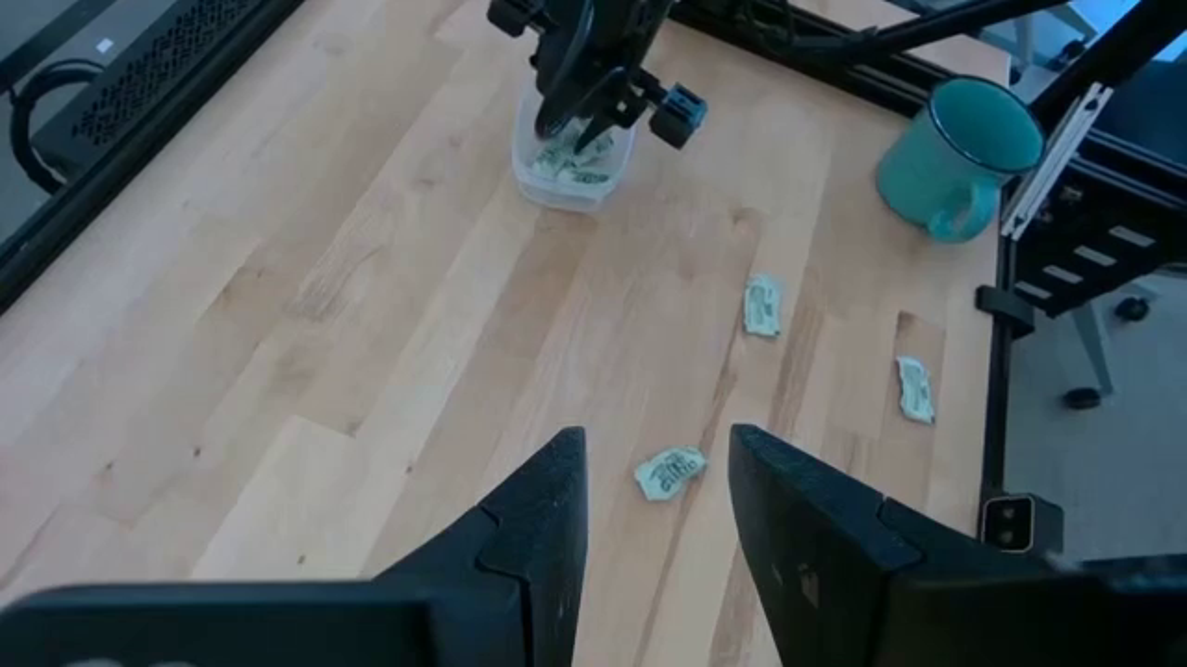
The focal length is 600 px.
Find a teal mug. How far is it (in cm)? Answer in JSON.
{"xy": [970, 145], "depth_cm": 55.0}
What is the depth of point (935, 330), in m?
0.538
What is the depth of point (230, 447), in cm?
39.5
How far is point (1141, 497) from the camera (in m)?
1.447
